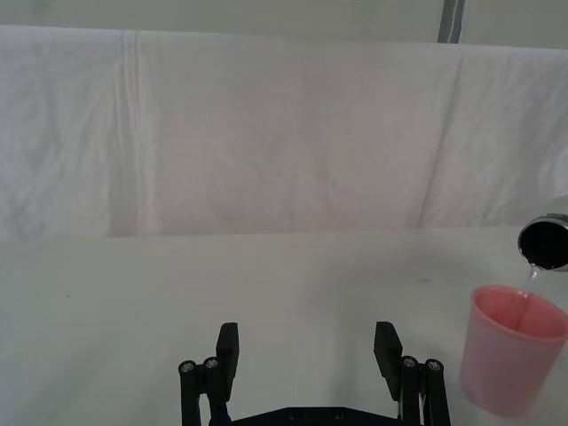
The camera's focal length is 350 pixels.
Prompt: From the camera's point of view, how much farther is point [546, 162] than point [454, 258]?
Response: 119 mm.

Prompt: From the camera's point of view, how much farther is point [73, 292] than the cup lid at [513, 347]?
Response: 171 mm.

Prompt: From the camera's point of view, how much farther is point [535, 82] than point [121, 32]?
Response: 103 mm.

Prompt: From the camera, how far is point [27, 214]?
Response: 572 mm.

Prompt: Point [209, 138] — depth?
Response: 556 mm.

Prompt: How much is the distance from point [454, 258] to the cup lid at [513, 347]?
Response: 295 mm.

